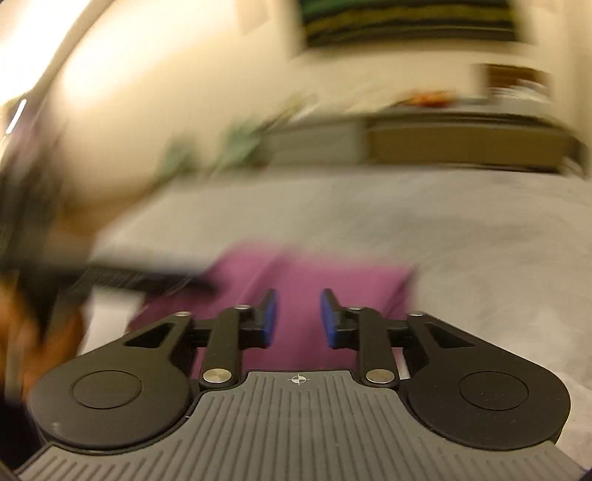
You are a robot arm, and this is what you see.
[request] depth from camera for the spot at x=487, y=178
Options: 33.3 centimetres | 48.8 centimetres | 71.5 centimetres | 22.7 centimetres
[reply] 33.3 centimetres
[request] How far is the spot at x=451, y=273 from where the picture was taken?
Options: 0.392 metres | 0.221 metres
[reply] 0.221 metres
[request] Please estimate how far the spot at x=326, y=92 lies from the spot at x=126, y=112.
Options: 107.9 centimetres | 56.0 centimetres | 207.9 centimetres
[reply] 207.9 centimetres
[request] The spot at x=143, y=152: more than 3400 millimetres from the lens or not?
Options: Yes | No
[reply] No
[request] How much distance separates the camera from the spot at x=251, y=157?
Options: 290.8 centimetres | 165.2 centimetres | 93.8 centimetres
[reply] 165.2 centimetres
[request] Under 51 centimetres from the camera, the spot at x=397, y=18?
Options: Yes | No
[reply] No
